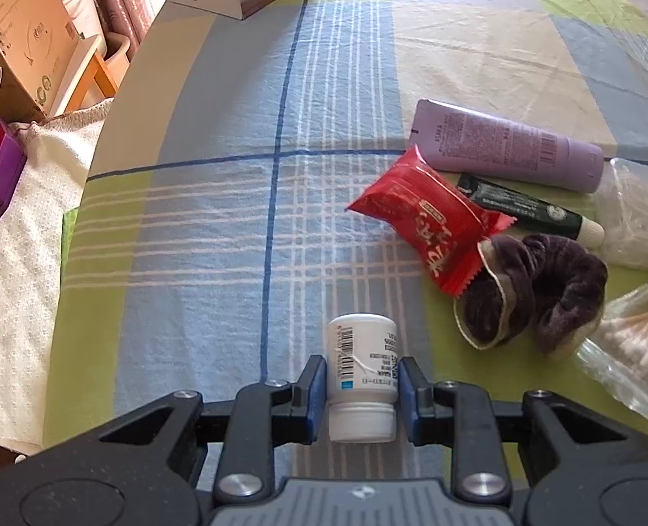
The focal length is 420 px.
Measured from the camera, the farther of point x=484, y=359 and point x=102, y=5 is point x=102, y=5.
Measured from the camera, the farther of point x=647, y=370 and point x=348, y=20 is point x=348, y=20.
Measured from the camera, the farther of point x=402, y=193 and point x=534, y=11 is point x=534, y=11.
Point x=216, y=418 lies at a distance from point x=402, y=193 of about 0.12 metres.
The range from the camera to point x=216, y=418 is 0.10 metres.
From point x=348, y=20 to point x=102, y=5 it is 1.36 metres.
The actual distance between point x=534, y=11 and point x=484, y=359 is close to 0.32 metres.
